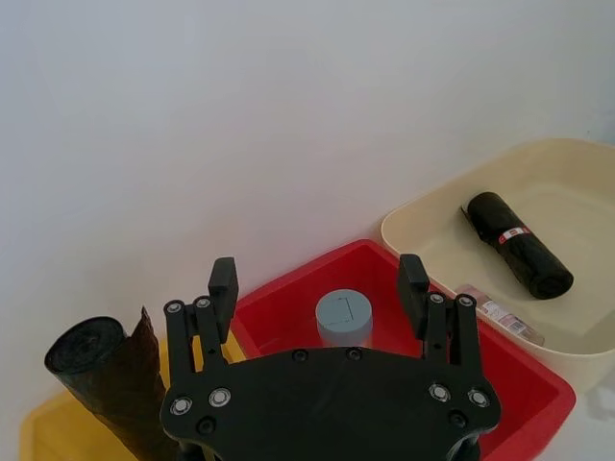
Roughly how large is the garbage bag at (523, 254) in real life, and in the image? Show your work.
Physical size ~ 16.1 cm
Opposite edges: (472, 199), (561, 294)
Apparent size = sqrt((561 - 472)**2 + (294 - 199)**2) = 130 px
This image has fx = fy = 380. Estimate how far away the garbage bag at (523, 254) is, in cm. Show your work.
Depth = focal length * physical size / apparent size = 380 * 16.1 / 130 = 47.1 cm
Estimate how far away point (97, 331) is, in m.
0.25
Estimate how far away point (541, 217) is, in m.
0.52
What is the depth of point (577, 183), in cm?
54.1
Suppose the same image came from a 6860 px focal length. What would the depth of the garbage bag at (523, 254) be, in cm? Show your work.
Depth = focal length * physical size / apparent size = 6860 * 16.1 / 130 = 849.6 cm
